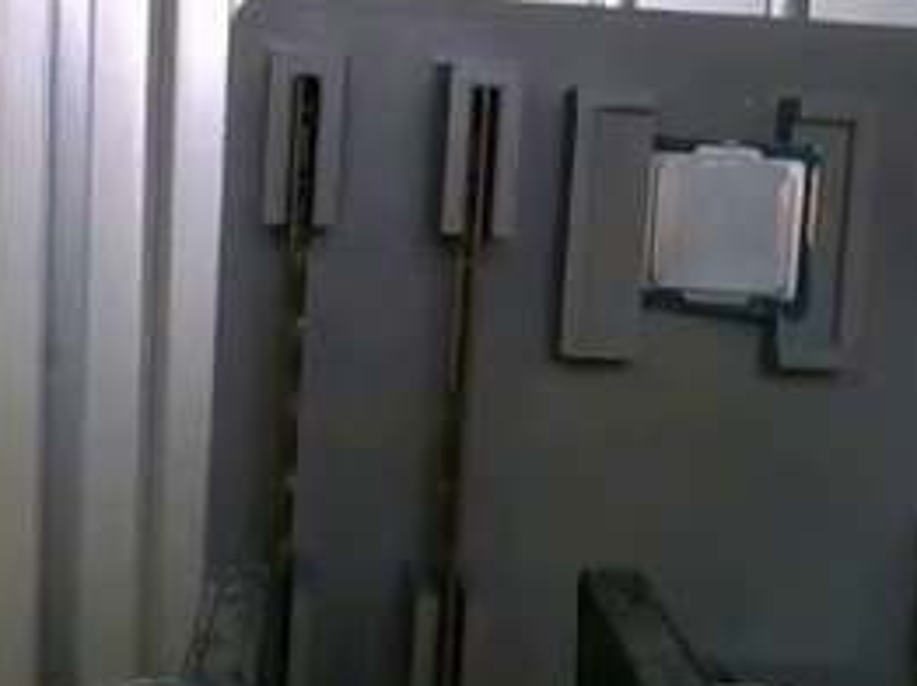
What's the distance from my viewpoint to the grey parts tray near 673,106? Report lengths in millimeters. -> Roughly 297 millimeters.
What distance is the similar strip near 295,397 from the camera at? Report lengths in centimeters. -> Close to 29.8 centimeters.
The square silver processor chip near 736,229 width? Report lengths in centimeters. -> Looks like 3.3 centimeters.
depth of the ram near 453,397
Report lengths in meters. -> Depth: 0.299 meters.
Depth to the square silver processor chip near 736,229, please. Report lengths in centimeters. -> It's about 29.2 centimeters away.
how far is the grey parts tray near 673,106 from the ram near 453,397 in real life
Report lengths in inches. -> It's about 3.1 inches.
